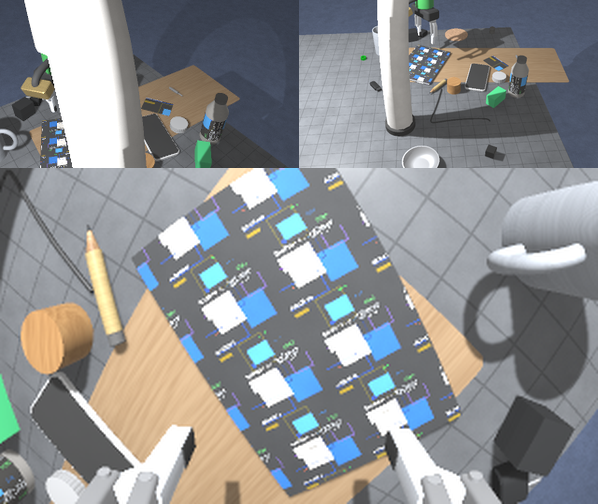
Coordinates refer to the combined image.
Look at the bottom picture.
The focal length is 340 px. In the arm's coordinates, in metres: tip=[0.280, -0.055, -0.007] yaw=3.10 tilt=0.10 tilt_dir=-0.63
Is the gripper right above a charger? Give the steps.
Charger: pixel (510, 484)
Spot straight below the gripper: (303, 366)
Gap right in the picture ≈ 0.165 m
Gap up in the picture ≈ -0.085 m
Picture right, in the arm's axes = (cos(yaw), sin(yaw)) = (cos(3.10), sin(3.10)) = (-0.999, 0.042)
Picture up, in the arm's axes = (-sin(yaw), cos(yaw)) = (-0.042, -0.999)
Move = gap right × picture right + gap up × picture up = 0.165 × (-0.999, 0.042) + (-0.085) × (-0.042, -0.999) = (-0.161, 0.092) m
Goal = tip + move = (0.280, -0.055) + (-0.161, 0.092) = (0.119, 0.037) m
Distance to move = √((-0.161)² + 0.092²) = 0.185 m
Lined up (within 0.02 m)? 0.185 ≥ 0.02, so no
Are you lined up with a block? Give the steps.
Block: pixel (532, 436)
Spot straight below the gripper: (303, 366)
Gap right in the picture ≈ 0.159 m
Gap up in the picture ≈ -0.034 m
Picture right, in the arm's axes = (cos(yaw), sin(yaw)) = (cos(3.10), sin(3.10)) = (-0.999, 0.042)
Picture up, in the arm's axes = (-sin(yaw), cos(yaw)) = (-0.042, -0.999)
Move = gap right × picture right + gap up × picture up = 0.159 × (-0.999, 0.042) + (-0.034) × (-0.042, -0.999) = (-0.157, 0.041) m
Goal = tip + move = (0.280, -0.055) + (-0.157, 0.041) = (0.123, -0.014) m
Distance to move = √((-0.157)² + 0.041²) = 0.162 m
Lined up (within 0.02 m)? 0.162 ≥ 0.02, so no
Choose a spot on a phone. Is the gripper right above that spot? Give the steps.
Phone: pixel (78, 431)
Spot straight below the gripper: (303, 366)
Gap right in the picture ≈ -0.193 m
Gap up in the picture ≈ -0.067 m
Picture right, in the arm's axes = (cos(yaw), sin(yaw)) = (cos(3.10), sin(3.10)) = (-0.999, 0.042)
Picture up, in the arm's axes = (-sin(yaw), cos(yaw)) = (-0.042, -0.999)
Move = gap right × picture right + gap up × picture up = -0.193 × (-0.999, 0.042) + (-0.067) × (-0.042, -0.999) = (0.196, 0.059) m
Goal = tip + move = (0.280, -0.055) + (0.196, 0.059) = (0.476, 0.004) m
Distance to move = √(0.196² + 0.059²) = 0.205 m
Lined up (within 0.02 m)? 0.205 ≥ 0.02, so no
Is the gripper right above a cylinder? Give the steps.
Cylinder: pixel (57, 337)
Spot straight below the gripper: (303, 366)
Gap right in the picture ≈ -0.168 m
Gap up in the picture ≈ 0.023 m
Picture right, in the arm's axes = (cos(yaw), sin(yaw)) = (cos(3.10), sin(3.10)) = (-0.999, 0.042)
Picture up, in the arm's axes = (-sin(yaw), cos(yaw)) = (-0.042, -0.999)
Move = gap right × picture right + gap up × picture up = -0.168 × (-0.999, 0.042) + 0.023 × (-0.042, -0.999) = (0.167, -0.030) m
Goal = tip + move = (0.280, -0.055) + (0.167, -0.030) = (0.447, -0.085) m
Distance to move = √(0.167² + (-0.030)²) = 0.170 m
Lined up (within 0.02 m)? 0.170 ≥ 0.02, so no
